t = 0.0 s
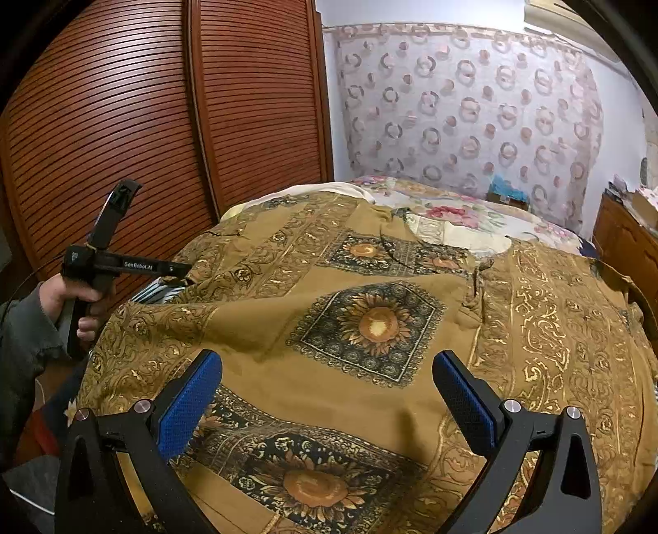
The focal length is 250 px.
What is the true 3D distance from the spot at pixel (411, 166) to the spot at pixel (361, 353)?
79.6 inches
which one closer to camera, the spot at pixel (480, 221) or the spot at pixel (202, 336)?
the spot at pixel (202, 336)
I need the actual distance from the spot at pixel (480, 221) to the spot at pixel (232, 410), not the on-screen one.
48.2 inches
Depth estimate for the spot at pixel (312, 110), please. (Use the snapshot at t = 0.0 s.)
42.9 inches
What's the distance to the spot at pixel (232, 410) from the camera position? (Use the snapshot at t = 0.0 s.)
7.5 inches
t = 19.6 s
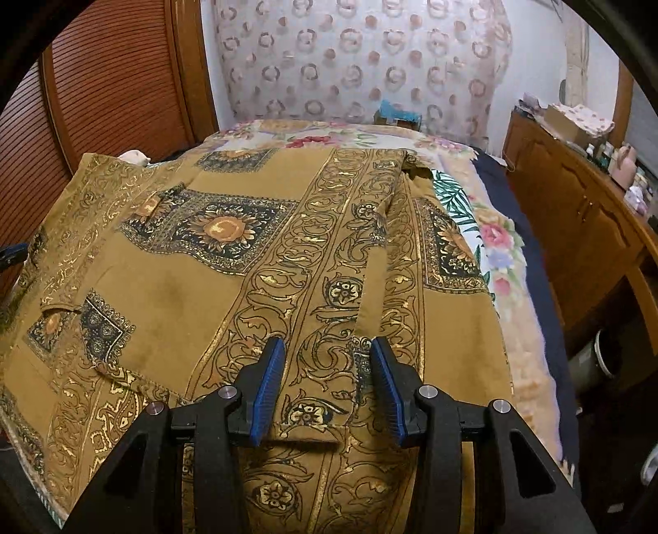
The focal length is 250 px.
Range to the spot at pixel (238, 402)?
2.7 inches
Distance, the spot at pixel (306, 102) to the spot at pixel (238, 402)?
84.6 inches
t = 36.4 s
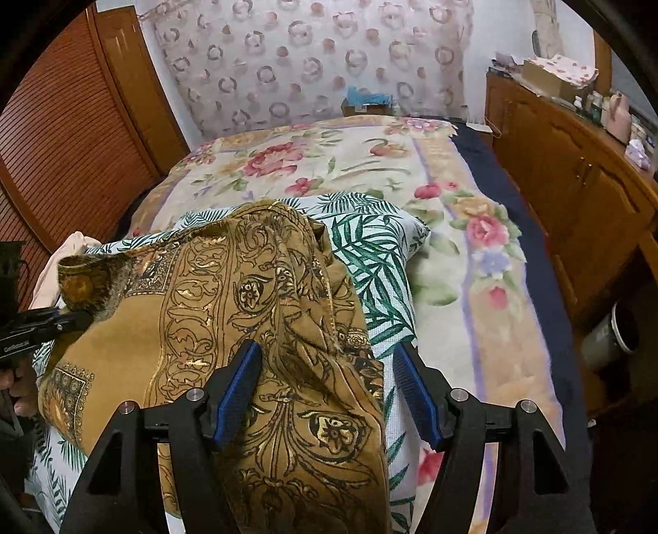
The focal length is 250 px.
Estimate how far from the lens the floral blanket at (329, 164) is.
32.9 inches
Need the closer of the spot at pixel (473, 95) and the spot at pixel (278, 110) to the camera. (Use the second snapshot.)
the spot at pixel (473, 95)
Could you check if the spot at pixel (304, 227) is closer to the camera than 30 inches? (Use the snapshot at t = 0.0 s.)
yep
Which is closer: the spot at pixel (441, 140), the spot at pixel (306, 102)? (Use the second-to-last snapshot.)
the spot at pixel (441, 140)
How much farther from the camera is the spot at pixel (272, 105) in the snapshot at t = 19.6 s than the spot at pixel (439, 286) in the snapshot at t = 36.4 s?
48.3 inches
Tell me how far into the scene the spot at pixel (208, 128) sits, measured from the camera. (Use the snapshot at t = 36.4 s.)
65.7 inches
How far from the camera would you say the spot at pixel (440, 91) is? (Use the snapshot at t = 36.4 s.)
49.8 inches
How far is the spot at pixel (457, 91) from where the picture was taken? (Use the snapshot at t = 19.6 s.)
49.9 inches
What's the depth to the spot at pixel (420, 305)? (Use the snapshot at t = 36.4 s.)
18.8 inches
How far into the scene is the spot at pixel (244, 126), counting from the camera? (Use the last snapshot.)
65.6 inches
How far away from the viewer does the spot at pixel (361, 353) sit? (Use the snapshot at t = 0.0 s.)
9.2 inches
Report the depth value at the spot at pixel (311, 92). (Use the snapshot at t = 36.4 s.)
56.7 inches
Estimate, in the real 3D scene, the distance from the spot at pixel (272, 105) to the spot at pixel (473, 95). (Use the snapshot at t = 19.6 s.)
62.0 inches
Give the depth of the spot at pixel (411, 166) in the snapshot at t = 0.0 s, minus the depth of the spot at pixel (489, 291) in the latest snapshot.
55.0 inches
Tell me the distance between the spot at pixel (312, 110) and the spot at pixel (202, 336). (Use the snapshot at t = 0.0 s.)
49.4 inches
